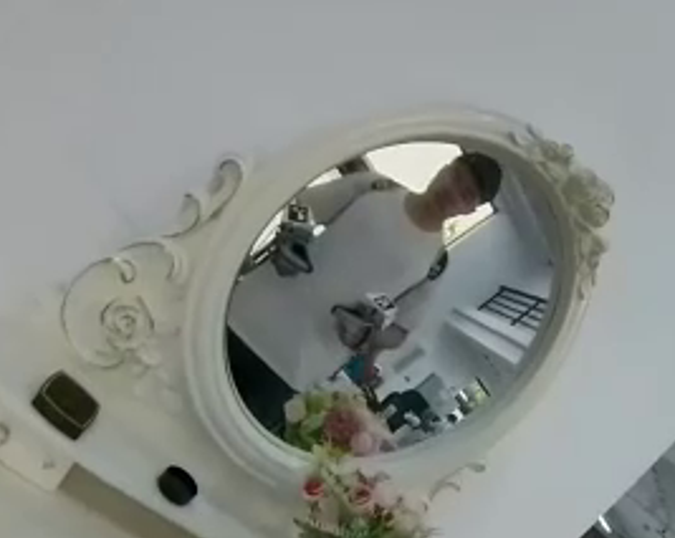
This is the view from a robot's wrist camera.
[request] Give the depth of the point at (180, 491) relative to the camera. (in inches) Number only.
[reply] 16.7
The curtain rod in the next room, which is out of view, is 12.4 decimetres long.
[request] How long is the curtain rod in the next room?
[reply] 12.4 decimetres
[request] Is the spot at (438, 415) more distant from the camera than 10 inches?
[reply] Yes.
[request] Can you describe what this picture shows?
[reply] A tilted view shows an ornate oval mirror on a pale surface, with pink and cream flowers in front of it and a person holding hand-held devices reflected in the glass.
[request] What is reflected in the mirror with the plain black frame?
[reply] The mirror's frame is actually white and ornate, and it reflects a person in a room.
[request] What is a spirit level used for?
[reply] It is used to check whether a surface is perfectly horizontal or vertical.
